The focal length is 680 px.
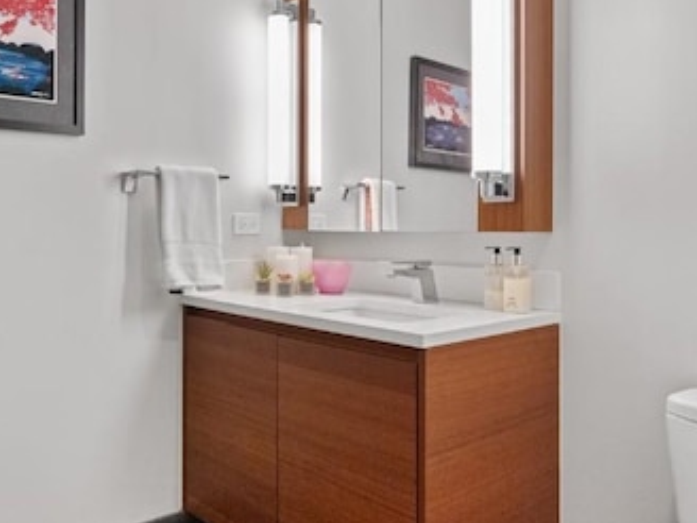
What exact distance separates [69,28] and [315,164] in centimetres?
96

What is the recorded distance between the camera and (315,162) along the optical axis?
8.12ft

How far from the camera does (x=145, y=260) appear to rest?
211 cm

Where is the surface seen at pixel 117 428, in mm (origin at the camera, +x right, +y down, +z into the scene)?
(-726, 527, 2050)

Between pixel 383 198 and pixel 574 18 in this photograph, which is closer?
pixel 574 18

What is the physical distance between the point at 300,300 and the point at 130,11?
1.05 m

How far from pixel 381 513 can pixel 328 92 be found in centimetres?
146

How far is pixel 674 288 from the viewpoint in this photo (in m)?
1.79

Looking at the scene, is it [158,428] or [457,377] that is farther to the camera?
[158,428]

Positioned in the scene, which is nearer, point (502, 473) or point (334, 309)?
point (502, 473)

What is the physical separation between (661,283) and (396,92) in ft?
3.13

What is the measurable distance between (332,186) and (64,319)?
1032 mm

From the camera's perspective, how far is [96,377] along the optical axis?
199cm

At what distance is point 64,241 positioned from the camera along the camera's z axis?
6.22 ft

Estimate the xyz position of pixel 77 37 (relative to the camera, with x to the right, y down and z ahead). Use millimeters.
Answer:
(-789, -653, 1901)

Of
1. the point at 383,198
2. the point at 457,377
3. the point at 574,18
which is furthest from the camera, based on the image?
the point at 383,198

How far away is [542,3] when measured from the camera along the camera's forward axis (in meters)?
1.96

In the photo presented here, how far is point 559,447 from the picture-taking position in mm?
1984

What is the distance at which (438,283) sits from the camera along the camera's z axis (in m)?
2.20

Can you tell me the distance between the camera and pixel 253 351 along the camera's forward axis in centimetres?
195

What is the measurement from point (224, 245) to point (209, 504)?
2.84ft

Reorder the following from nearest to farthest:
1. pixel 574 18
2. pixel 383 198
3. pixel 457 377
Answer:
pixel 457 377
pixel 574 18
pixel 383 198

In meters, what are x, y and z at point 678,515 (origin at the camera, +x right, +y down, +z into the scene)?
(0.71, 0.56, 1.65)
